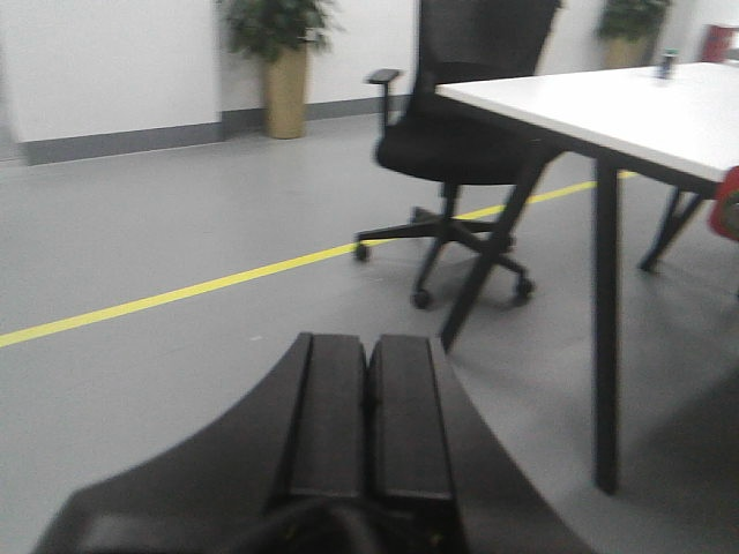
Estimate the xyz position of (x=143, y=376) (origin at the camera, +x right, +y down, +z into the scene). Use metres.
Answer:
(-0.549, 0.329, 1.465)

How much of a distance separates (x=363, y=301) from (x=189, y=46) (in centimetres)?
187.5

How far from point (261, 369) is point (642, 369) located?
105.6 centimetres

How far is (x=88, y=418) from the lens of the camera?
1331 millimetres

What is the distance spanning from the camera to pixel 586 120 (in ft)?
3.410

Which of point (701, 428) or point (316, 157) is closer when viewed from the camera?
point (701, 428)

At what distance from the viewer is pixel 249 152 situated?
3149 millimetres

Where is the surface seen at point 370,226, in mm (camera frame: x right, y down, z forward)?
(52, -93, 2374)

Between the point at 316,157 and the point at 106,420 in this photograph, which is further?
the point at 316,157

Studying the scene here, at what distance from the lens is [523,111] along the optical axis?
1.105 metres

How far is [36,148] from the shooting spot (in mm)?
2774

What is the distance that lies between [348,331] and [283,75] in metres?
1.974

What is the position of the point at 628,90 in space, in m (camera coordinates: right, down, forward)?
(0.632, -0.370, 1.340)

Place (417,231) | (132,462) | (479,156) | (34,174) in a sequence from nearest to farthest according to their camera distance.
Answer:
(132,462) → (479,156) → (417,231) → (34,174)

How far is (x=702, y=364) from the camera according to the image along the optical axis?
1.648 m

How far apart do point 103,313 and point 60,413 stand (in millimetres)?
423

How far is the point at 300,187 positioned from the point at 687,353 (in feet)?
5.674

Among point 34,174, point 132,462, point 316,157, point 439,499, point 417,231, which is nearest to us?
point 439,499

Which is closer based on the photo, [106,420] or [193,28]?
[106,420]

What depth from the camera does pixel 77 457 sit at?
1.227 meters

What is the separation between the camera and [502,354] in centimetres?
162.8

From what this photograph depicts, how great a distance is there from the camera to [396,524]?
0.247 feet

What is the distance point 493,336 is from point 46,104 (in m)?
2.337
